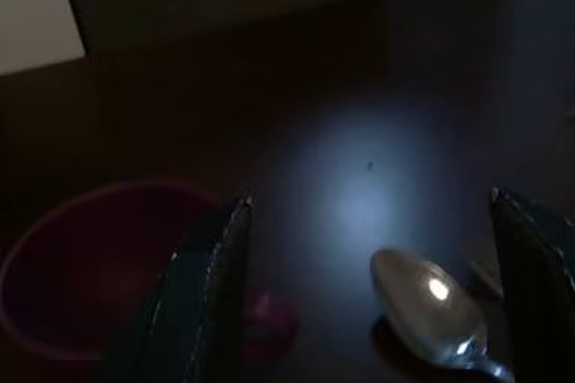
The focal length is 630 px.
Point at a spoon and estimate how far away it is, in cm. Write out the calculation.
Location: (432, 314)
Endpoints: (416, 355), (472, 298)
Apparent span = sqrt((472 - 416)^2 + (355 - 298)^2) = 80 px
Actual span: about 3.6 cm
Depth = focal length * actual span / apparent span = 630 * 3.6 / 80 = 28.4 cm
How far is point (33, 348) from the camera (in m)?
0.213
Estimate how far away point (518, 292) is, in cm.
9.4
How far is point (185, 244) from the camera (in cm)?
9.0
